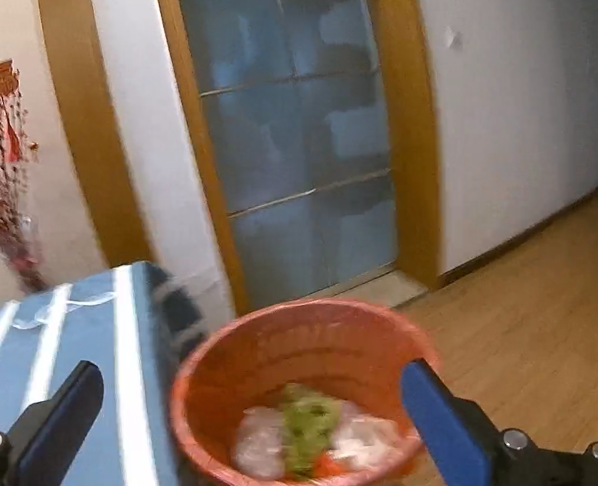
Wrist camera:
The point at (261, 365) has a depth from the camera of 0.5 metres.
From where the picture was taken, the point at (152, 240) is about 1.1 metres away.
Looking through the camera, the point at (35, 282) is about 0.7 metres away.
